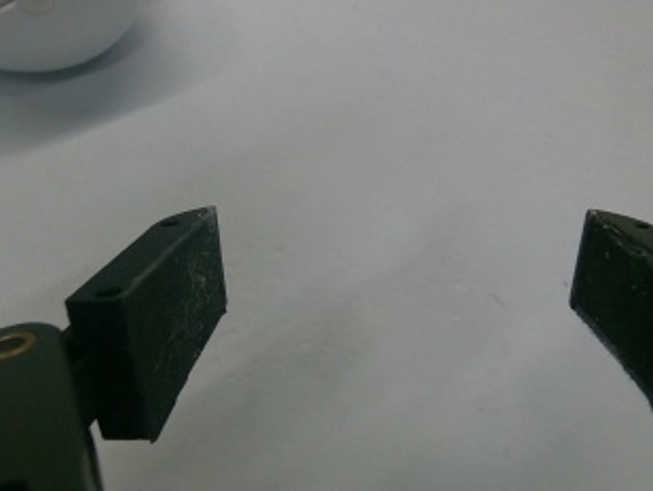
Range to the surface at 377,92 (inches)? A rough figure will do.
about 8in
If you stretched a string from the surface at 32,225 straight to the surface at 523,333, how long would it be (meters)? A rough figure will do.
about 0.16m
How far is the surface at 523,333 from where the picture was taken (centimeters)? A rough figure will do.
about 15cm
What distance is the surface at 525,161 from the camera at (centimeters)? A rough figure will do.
about 18cm
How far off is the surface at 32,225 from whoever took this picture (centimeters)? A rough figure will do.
about 16cm
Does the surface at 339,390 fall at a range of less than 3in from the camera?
nope
